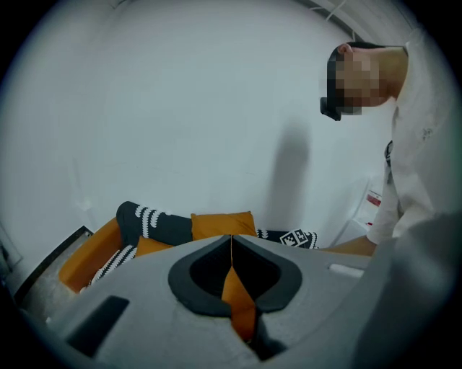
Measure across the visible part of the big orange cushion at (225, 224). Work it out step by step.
Physical size ≈ 35.1 cm
Opposite edges: (191, 227), (254, 223)
Size in pixels = √((254 − 191)² + (227 − 223)²) = 63 px
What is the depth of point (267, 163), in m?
0.58
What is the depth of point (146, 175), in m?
0.57
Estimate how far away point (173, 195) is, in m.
0.62
